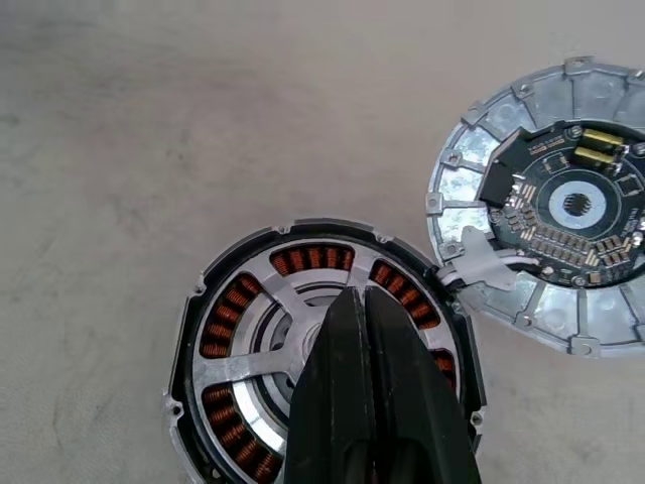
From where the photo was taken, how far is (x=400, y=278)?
119mm

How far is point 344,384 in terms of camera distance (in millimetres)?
67

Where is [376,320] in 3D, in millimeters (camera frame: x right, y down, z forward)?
(13, 17, 83)

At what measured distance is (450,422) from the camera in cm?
6.4

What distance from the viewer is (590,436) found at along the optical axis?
0.14 meters

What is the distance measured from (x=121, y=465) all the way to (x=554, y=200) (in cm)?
15.4

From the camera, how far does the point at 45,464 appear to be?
0.12 m

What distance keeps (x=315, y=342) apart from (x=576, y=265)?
0.269 feet

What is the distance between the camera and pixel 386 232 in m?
0.18

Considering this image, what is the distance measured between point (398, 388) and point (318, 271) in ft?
0.20

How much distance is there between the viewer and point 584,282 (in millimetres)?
110

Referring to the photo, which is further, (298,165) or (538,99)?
(298,165)

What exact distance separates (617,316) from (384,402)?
7.9 centimetres

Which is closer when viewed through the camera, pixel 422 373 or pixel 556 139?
pixel 422 373

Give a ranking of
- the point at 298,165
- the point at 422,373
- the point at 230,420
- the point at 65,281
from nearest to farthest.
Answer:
the point at 422,373, the point at 230,420, the point at 65,281, the point at 298,165

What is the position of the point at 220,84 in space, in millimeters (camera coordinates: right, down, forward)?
(-55, -89, 225)

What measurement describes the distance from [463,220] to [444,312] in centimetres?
3.1

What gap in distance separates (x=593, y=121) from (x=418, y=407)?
10.5 cm

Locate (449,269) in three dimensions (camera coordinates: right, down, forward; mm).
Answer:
(40, 9, 120)

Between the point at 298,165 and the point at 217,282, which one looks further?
the point at 298,165

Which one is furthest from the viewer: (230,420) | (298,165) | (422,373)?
(298,165)

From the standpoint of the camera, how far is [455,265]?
12.0 centimetres

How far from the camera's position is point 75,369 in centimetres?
13.4
